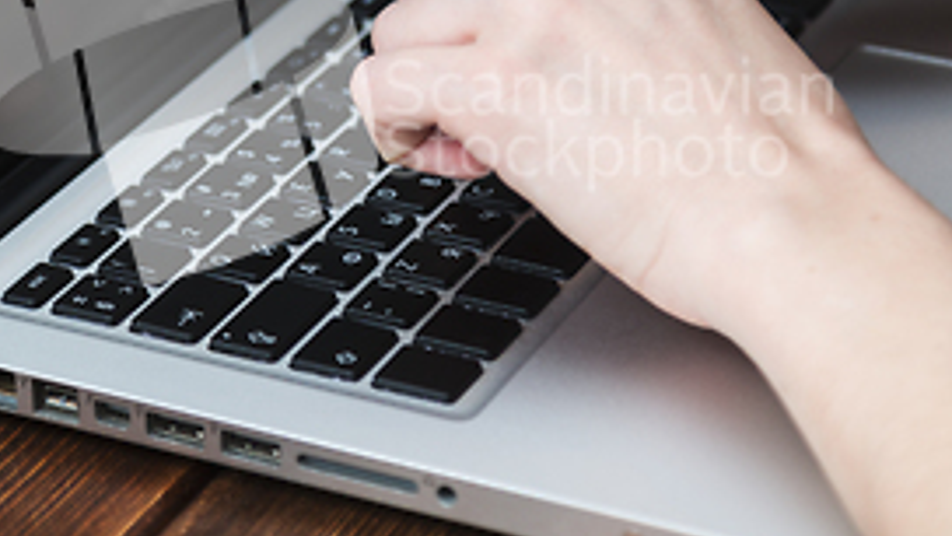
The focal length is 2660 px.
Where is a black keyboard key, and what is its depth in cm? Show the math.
Location: (274, 324)
Opposite edges: (211, 348), (327, 292)
Size in the image = sqrt((327 - 211)**2 + (348 - 292)**2) = 129 px
Real size ~ 2.7 cm
Distance = focal length * real size / size in the image = 2660 * 2.7 / 129 = 55.7 cm
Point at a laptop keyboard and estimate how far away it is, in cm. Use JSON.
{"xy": [330, 225], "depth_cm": 59.2}
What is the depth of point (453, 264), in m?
0.579
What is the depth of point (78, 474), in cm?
55.1
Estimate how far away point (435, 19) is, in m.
0.565
